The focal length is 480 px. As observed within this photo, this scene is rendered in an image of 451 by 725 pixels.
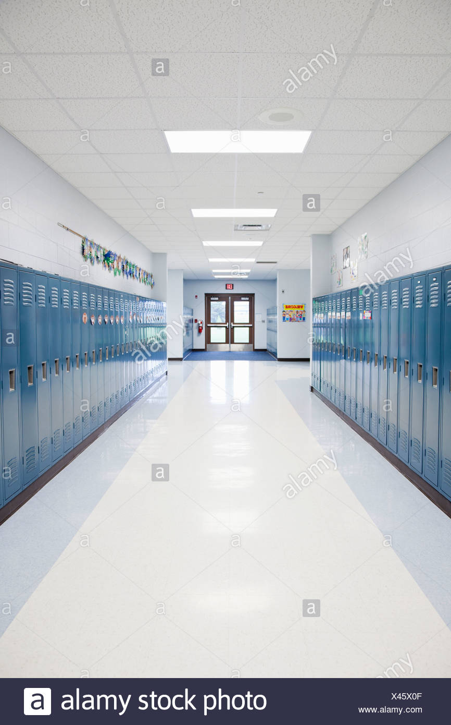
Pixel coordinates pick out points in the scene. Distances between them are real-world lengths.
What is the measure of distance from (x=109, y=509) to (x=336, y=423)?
375 cm

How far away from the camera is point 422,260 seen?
179 inches

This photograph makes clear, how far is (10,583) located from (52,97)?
319 centimetres

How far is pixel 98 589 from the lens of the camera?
240cm

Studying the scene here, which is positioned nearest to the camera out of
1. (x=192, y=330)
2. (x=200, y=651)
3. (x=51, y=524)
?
(x=200, y=651)

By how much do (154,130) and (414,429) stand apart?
335 centimetres

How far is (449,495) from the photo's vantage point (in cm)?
341

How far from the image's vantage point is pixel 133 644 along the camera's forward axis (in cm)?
197

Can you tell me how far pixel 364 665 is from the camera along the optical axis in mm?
1859

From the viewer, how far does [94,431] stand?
5.59 m

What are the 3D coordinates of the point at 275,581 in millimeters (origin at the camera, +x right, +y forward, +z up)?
(255, 2480, -1122)

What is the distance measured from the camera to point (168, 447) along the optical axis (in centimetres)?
511

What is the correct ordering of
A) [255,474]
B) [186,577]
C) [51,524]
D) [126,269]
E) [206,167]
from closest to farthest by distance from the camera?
[186,577], [51,524], [255,474], [206,167], [126,269]

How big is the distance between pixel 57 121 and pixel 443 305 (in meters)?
3.32

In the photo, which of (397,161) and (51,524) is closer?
(51,524)

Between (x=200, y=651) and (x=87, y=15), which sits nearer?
(x=200, y=651)

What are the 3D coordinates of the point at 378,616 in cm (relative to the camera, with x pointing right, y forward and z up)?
(69, 217, -114)

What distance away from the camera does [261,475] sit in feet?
13.8

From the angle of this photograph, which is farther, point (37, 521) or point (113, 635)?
point (37, 521)

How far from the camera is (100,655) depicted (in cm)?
191

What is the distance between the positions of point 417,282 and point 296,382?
6.71m

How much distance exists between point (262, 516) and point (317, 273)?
21.0ft
